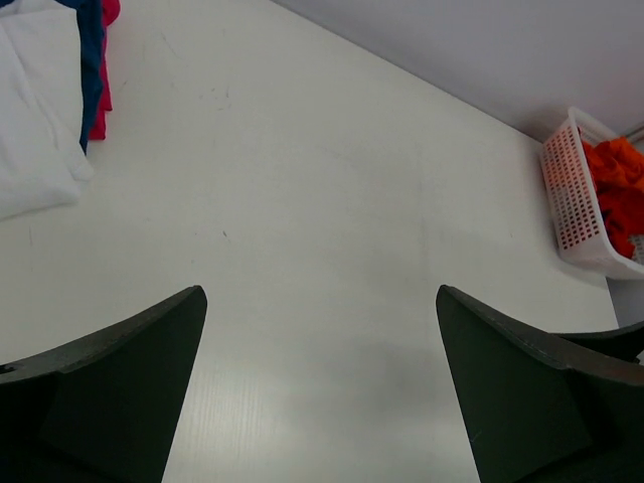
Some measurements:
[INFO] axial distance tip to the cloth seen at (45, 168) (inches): 8.8
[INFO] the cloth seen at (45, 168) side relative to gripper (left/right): left
